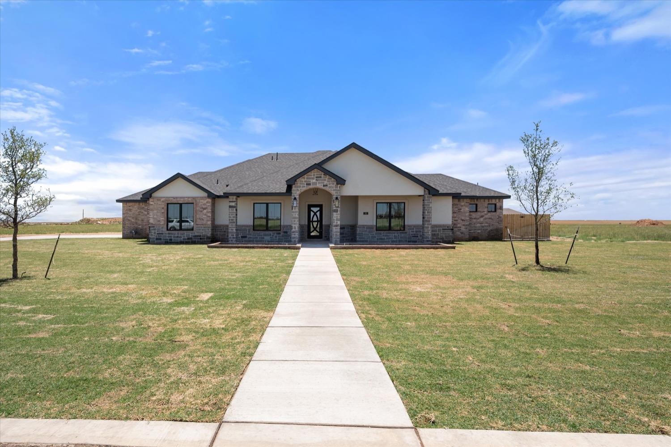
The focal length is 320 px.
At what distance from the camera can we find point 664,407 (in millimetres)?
3617

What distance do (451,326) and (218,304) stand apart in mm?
4938

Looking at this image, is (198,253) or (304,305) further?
(198,253)

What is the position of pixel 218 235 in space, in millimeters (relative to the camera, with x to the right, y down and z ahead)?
(-8194, 846, 22672)

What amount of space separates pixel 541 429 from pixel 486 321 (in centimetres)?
326

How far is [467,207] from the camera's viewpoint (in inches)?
985

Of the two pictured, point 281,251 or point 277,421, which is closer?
point 277,421

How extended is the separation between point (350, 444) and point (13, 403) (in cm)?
379

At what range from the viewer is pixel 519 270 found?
1221 cm

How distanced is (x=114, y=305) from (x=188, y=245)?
47.4 feet

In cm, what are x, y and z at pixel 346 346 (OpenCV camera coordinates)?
(17, 193, 510)

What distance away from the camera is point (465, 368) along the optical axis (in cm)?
434

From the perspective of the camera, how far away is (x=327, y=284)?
940cm

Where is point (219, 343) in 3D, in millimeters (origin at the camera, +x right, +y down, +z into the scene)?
(-1837, 1904, 5121)

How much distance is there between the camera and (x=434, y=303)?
760 cm

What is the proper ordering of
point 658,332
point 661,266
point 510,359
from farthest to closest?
point 661,266 > point 658,332 > point 510,359

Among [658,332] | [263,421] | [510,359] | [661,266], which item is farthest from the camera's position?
[661,266]

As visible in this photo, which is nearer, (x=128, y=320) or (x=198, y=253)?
(x=128, y=320)

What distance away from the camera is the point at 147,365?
4422mm

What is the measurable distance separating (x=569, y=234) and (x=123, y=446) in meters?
39.3

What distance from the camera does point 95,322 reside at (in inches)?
240

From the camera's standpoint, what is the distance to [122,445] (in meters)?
2.95

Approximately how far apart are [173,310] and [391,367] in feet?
16.1
